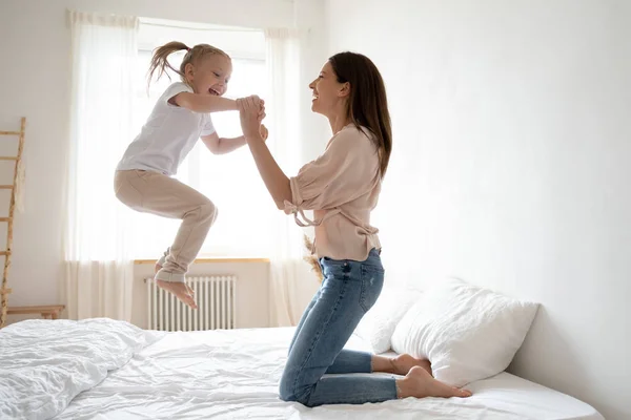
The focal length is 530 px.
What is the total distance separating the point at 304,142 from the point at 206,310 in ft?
4.90

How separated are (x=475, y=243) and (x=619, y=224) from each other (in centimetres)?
72

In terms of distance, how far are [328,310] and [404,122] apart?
62.9 inches

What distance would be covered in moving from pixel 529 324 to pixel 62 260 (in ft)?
10.2

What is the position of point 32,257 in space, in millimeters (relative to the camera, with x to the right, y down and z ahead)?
(-1974, 333, 3660)

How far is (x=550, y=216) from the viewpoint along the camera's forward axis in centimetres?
172

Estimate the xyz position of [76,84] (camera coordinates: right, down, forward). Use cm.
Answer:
(-169, -89, 372)

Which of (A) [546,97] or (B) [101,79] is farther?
(B) [101,79]

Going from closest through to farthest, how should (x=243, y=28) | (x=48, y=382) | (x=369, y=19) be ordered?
(x=48, y=382) → (x=369, y=19) → (x=243, y=28)

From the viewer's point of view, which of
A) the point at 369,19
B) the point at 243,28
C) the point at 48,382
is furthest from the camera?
the point at 243,28

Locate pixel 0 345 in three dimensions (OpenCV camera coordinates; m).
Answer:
(-1.14, 0.49, 1.91)

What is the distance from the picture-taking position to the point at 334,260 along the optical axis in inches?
63.0

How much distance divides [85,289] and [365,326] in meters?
2.13

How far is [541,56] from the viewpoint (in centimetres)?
178

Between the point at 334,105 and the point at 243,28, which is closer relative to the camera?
the point at 334,105

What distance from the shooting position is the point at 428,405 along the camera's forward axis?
4.84 ft

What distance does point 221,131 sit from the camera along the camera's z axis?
166 inches

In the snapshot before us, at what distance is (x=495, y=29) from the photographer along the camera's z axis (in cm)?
203

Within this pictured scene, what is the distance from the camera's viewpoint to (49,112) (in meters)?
3.72

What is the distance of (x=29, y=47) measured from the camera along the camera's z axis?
12.2ft

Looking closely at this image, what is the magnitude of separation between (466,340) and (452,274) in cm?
59

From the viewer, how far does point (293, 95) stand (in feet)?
13.6

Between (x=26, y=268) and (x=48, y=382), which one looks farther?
(x=26, y=268)
